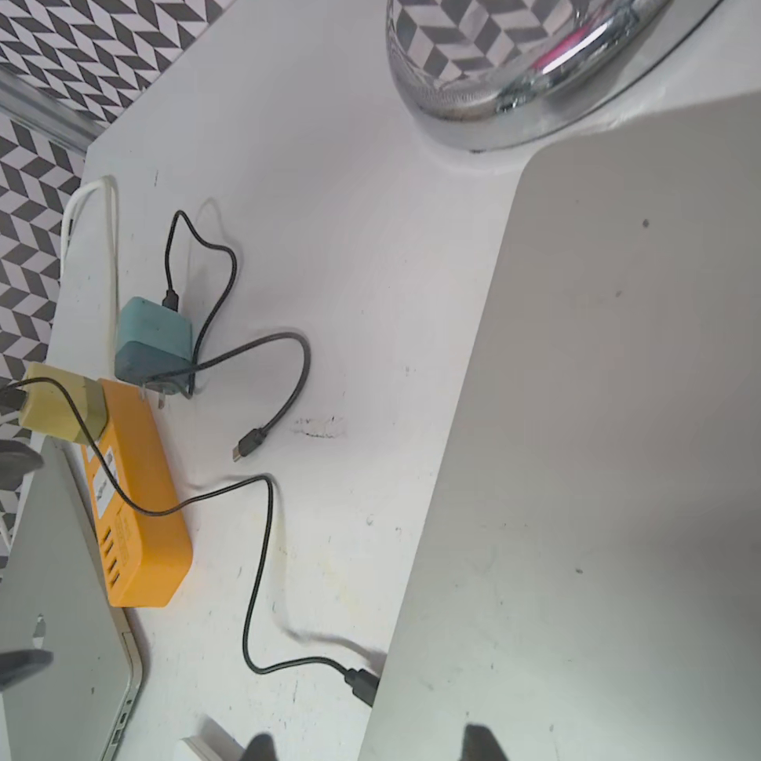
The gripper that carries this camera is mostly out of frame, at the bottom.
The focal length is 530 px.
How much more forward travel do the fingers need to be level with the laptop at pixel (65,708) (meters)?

0.20

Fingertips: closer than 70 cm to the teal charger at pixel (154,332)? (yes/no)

Yes.

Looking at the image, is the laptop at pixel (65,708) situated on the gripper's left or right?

left

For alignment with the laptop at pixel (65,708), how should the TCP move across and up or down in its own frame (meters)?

left 0.19; down 0.23

